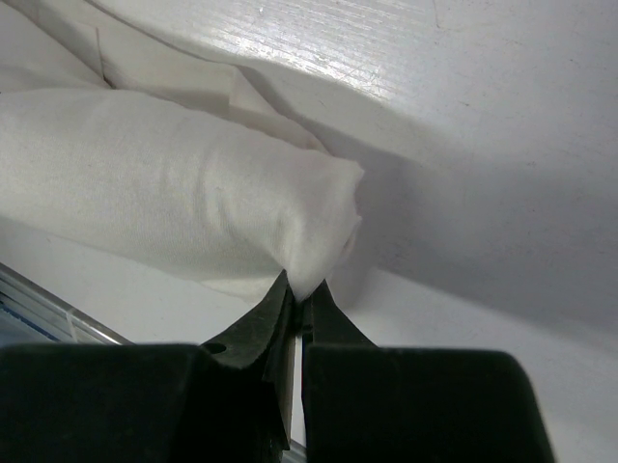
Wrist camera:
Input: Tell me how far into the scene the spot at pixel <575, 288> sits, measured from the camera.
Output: 12.9 centimetres.
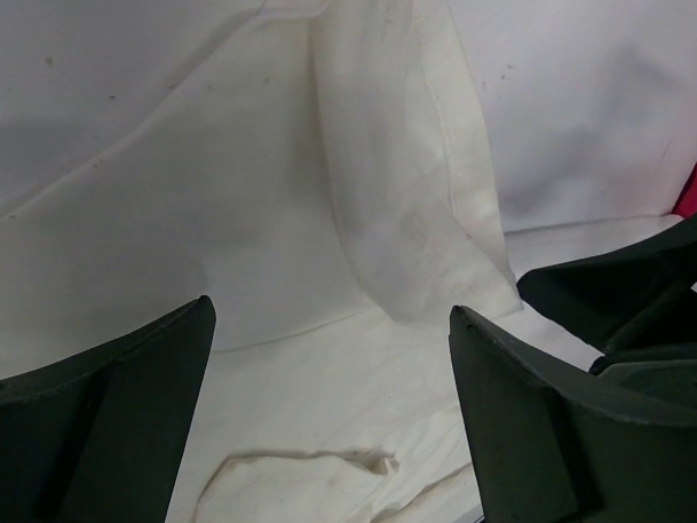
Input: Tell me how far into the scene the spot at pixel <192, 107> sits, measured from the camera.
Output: 13.5 centimetres.
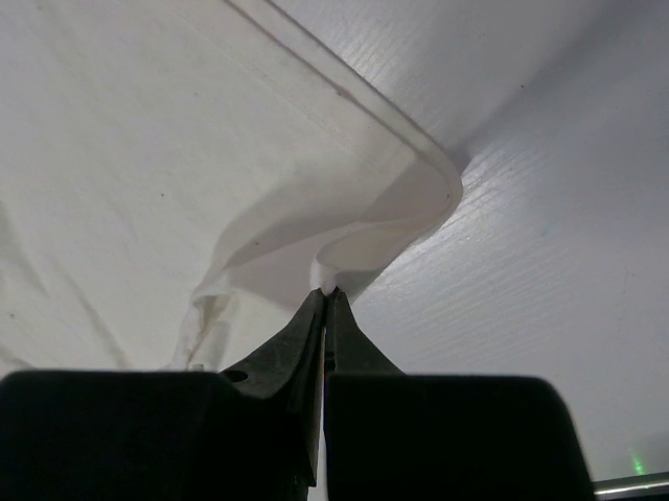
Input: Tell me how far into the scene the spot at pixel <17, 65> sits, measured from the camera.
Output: 22.6 centimetres.
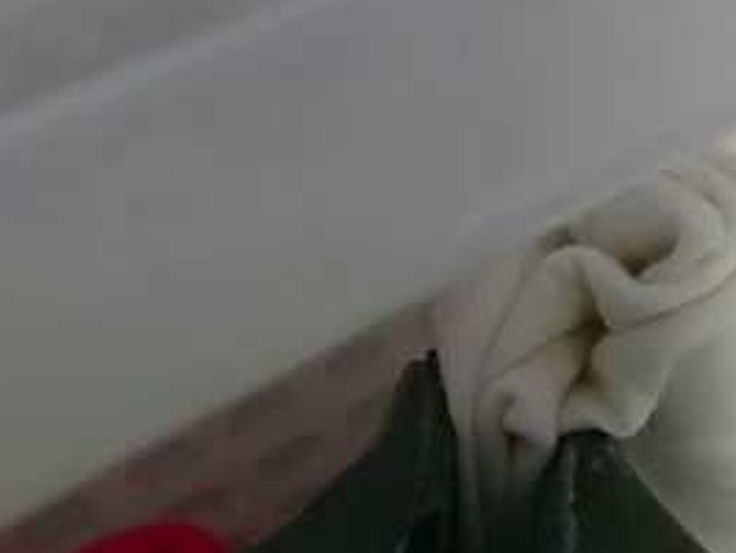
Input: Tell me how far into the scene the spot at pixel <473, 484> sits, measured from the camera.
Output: 10.2 centimetres.
